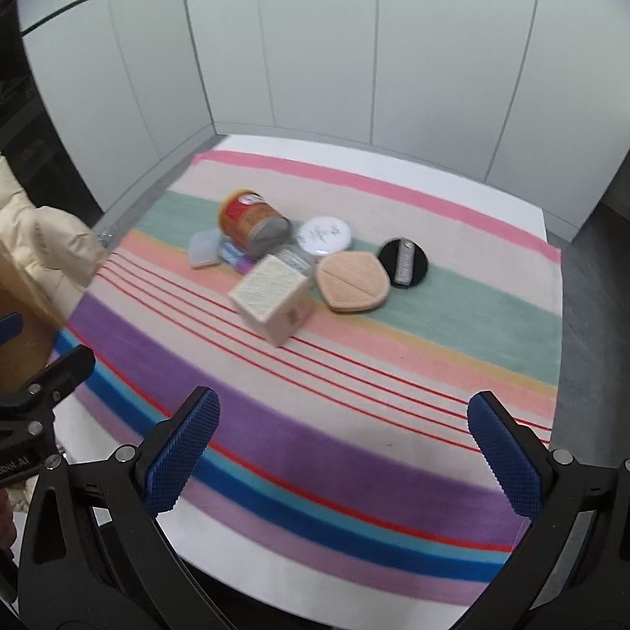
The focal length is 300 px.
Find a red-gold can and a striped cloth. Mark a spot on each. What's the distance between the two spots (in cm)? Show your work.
Red-gold can: pixel (252, 224), depth ≈ 26.4 cm
Striped cloth: pixel (341, 460), depth ≈ 21.1 cm
Difference in the image plane ≈ 21.4 cm
Depth difference = 26.4 − 21.1 = 5.3 cm
Distance = √(difference in the image plane² + depth difference²) = √(21.4² + 5.3²) = 22.0 cm
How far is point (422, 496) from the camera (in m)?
0.194
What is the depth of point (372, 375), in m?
0.246
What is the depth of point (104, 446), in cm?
20.1
